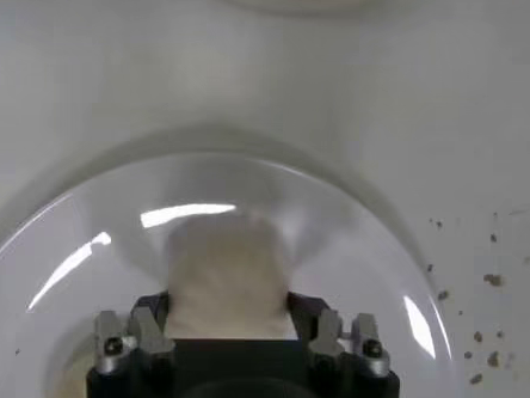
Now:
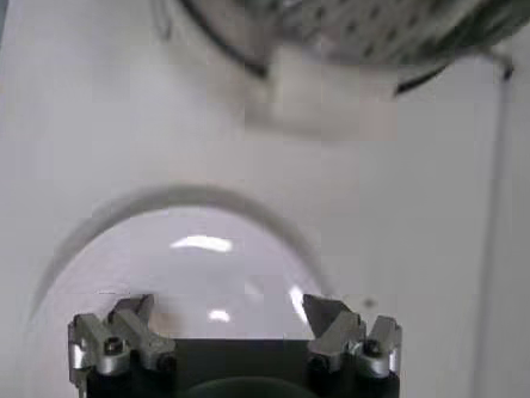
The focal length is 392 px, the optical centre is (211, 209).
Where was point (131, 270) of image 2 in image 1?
[92, 285]
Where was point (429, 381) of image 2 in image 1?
out of view
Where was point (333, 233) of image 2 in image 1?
[421, 177]
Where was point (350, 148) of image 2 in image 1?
[428, 34]
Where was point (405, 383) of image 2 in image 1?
out of view
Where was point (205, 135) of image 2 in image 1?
[187, 40]
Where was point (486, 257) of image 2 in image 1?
out of view
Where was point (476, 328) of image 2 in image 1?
out of view
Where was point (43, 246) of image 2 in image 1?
out of view
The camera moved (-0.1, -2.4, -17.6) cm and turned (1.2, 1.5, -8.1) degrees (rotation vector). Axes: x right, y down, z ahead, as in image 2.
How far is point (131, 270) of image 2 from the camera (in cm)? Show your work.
Match in image 1: (92, 285)
Lens distortion: small
With the camera's turn undone = (92, 285) rotated by (-1.2, -1.5, 8.1) degrees = (70, 276)
Parallax in x = 70 - 131 = -61 px
Pixels from centre = 70 - 211 = -141 px
Depth = (focal length × move right - pixels from centre × move ahead) / parallax = (392 × (-0.1) - (-141) × (-17.6)) / (-61) = (-39.2 - 2481.6) / (-61) = -2520.8 / (-61) = 41.3 cm
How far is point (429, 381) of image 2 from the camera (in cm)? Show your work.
Match in image 1: out of view, so can't triangulate
Depth by eye ≈ 46.7 cm
